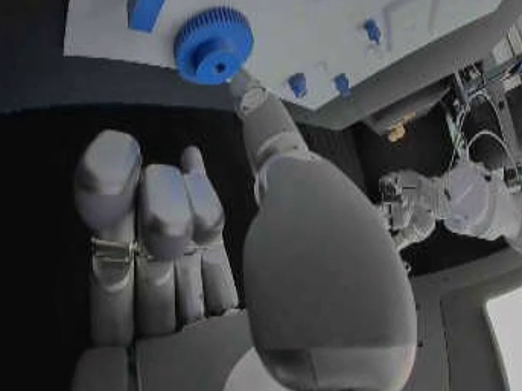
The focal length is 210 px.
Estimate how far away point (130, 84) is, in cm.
15.4
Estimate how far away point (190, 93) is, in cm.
20.7
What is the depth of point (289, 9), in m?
0.131
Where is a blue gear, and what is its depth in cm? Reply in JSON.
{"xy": [207, 47], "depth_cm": 12.2}
